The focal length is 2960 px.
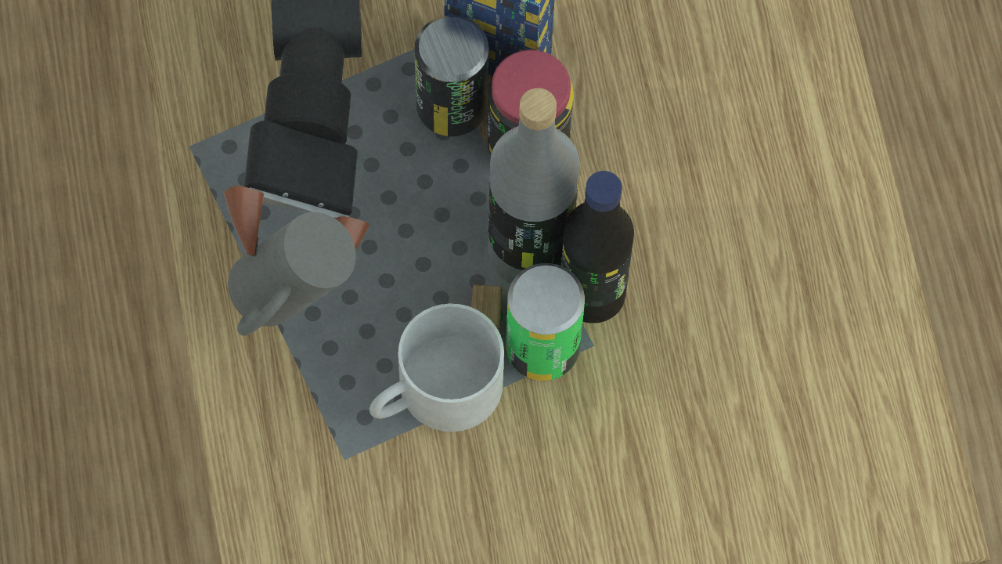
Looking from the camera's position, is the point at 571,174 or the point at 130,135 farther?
the point at 130,135

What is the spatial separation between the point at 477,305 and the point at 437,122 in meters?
0.180

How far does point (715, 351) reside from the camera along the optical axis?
2648mm

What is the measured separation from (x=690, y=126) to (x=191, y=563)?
100.9 centimetres

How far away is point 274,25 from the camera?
2595 mm

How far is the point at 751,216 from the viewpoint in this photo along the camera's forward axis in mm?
2699

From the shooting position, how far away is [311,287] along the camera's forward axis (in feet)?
8.142

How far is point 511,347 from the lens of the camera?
8.529 feet

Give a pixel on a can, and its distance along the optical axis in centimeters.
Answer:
(544, 321), 252.5 centimeters

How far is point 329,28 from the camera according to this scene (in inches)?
102.29

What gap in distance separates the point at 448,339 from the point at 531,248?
125 mm

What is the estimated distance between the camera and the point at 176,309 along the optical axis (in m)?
3.567

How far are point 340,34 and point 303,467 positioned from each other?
38.1cm

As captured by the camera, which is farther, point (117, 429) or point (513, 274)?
point (117, 429)

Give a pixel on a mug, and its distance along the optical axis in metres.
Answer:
(290, 271), 2.477 metres

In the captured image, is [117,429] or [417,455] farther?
[117,429]

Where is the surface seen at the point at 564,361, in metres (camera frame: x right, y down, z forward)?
(0.055, 0.070, 2.599)

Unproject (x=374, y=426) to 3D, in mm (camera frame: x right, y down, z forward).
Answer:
(-112, 128, 2617)

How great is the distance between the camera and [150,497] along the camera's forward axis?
11.406 ft
